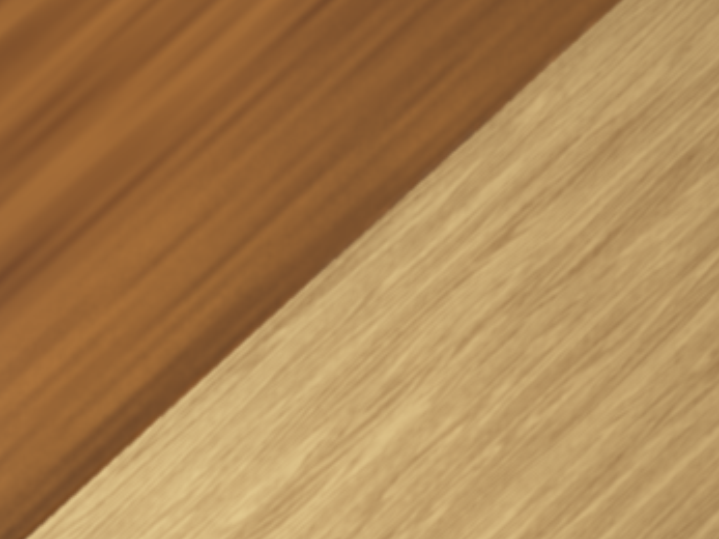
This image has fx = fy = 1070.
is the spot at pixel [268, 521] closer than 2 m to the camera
Yes
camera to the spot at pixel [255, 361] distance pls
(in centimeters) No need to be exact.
108 cm
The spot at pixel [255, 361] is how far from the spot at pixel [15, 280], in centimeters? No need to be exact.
89 cm
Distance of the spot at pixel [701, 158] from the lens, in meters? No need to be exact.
1.21 m
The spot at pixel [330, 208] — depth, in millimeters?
220 mm
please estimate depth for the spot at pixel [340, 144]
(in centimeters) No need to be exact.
22 cm
